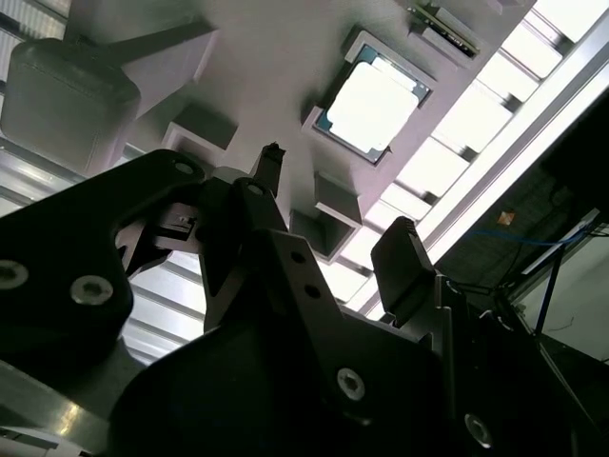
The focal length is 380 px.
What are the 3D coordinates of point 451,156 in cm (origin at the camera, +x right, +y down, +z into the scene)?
(10.1, -4.7, 25.6)

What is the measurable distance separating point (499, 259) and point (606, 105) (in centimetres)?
55.1

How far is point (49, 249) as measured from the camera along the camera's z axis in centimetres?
7.0

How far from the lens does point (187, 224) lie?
0.373 ft

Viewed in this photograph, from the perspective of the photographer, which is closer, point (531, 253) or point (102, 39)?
point (102, 39)

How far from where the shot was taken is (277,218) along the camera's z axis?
109 mm

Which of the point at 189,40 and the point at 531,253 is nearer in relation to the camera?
the point at 189,40

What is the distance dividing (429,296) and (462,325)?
30 mm

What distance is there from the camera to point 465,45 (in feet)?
0.622

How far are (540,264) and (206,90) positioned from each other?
109.3 centimetres

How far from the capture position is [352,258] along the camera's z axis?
0.304 meters

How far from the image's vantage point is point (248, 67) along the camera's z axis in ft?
0.725

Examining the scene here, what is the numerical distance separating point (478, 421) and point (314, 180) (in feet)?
0.646

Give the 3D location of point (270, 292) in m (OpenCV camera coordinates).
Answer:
(-0.007, 0.015, 0.085)

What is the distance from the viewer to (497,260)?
1.302 meters

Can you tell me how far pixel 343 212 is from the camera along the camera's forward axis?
0.232 meters

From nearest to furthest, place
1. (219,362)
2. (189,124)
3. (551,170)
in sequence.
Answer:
1. (219,362)
2. (189,124)
3. (551,170)

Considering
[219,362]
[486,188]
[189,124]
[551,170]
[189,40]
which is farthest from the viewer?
[551,170]

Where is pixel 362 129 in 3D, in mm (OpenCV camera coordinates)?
(35, -57, 225)

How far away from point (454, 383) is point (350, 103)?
173 mm

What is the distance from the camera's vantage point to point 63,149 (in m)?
0.103

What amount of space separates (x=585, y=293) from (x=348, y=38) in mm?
1368

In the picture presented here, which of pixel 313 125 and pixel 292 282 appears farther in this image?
pixel 313 125
